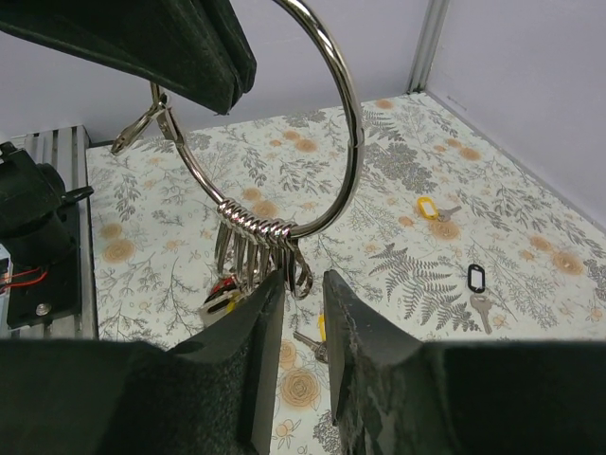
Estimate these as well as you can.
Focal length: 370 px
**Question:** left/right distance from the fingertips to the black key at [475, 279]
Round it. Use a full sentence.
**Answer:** The side-to-side move that centers the gripper on the black key at [475, 279] is 22 cm right.

